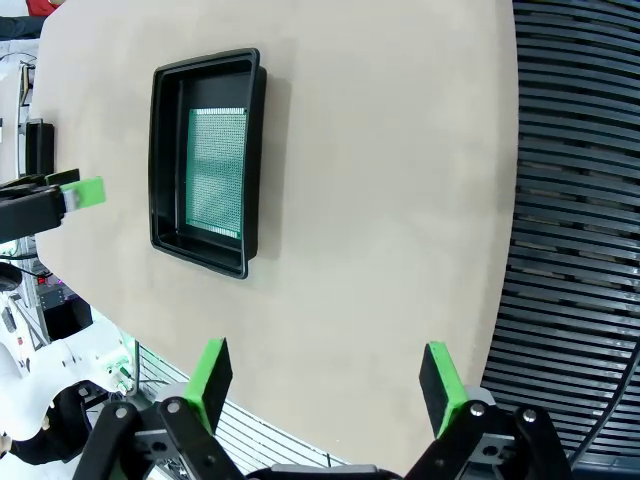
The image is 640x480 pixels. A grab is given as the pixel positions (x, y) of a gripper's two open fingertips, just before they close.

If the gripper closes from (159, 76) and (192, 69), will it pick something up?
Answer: No

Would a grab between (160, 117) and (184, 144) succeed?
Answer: Yes

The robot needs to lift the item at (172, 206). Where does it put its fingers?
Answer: [[232, 95], [251, 33]]

